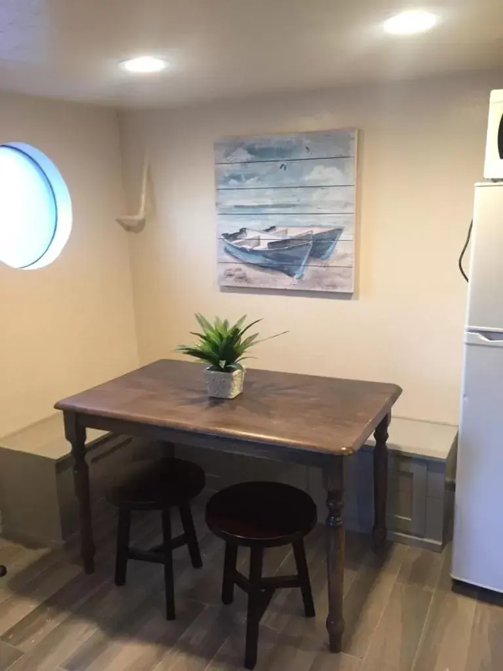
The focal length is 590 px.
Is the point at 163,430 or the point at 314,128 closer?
the point at 163,430

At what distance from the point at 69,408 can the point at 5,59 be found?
1309 mm

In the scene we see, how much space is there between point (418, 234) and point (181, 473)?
5.13ft

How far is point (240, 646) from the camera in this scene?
2.15m

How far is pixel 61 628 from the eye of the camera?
2271 mm

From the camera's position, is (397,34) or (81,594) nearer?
(397,34)

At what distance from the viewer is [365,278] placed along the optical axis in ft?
9.82

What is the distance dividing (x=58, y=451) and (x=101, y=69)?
1653 mm

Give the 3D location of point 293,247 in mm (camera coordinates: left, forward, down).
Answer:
(-217, 3092, -459)

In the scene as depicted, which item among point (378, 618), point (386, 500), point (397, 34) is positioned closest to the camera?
point (397, 34)

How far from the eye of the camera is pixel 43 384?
3.08 meters

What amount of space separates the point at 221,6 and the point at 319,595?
215 centimetres

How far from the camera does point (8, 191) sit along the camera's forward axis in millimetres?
3256

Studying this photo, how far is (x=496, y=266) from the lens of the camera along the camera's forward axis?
6.86 feet

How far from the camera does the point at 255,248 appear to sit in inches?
126

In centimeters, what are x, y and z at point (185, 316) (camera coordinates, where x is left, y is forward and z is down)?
(39, 353, -12)

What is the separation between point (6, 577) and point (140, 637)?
754 millimetres

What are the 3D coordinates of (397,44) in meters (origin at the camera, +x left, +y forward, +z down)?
(-0.50, 2.04, -1.00)

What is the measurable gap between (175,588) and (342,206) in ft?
6.30

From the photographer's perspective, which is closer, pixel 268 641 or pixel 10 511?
pixel 268 641

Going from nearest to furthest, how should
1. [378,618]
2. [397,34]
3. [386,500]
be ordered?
1. [397,34]
2. [378,618]
3. [386,500]

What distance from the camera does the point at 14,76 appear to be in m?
2.39

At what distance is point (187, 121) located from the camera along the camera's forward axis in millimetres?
3270
